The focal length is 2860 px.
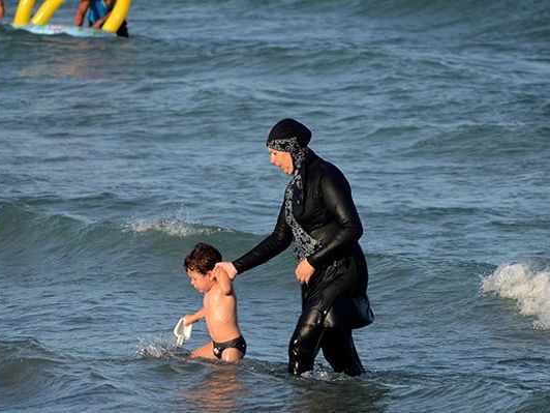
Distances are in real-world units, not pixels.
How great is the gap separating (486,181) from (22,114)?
31.8 ft

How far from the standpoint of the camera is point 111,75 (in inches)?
1738

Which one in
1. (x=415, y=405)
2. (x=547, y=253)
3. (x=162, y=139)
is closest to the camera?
(x=415, y=405)

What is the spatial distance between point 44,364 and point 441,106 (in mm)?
21684

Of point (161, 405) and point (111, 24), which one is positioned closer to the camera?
point (161, 405)

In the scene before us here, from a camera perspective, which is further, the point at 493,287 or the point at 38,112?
the point at 38,112

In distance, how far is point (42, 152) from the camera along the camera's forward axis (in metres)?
33.8

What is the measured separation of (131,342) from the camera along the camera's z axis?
63.1 feet

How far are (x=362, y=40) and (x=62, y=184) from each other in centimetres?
1944

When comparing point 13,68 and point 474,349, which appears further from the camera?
point 13,68

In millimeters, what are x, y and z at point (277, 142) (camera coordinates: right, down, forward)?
(14, -338, 15094)

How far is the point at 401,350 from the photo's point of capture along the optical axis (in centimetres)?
1935

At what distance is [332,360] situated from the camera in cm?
1603

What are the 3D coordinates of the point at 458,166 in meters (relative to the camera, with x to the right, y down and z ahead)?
(2.08, -0.46, 32.36)

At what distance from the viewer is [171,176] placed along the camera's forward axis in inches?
1229

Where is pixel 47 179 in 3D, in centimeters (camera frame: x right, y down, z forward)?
(-248, -29, 3116)

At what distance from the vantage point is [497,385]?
16.2 meters

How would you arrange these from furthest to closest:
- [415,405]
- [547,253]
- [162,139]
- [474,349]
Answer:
[162,139]
[547,253]
[474,349]
[415,405]

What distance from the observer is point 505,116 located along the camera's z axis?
37106 mm

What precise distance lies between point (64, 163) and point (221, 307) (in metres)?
16.4

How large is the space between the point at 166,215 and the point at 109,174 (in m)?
3.66

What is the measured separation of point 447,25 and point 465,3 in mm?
1881

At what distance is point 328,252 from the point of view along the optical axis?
14936 millimetres
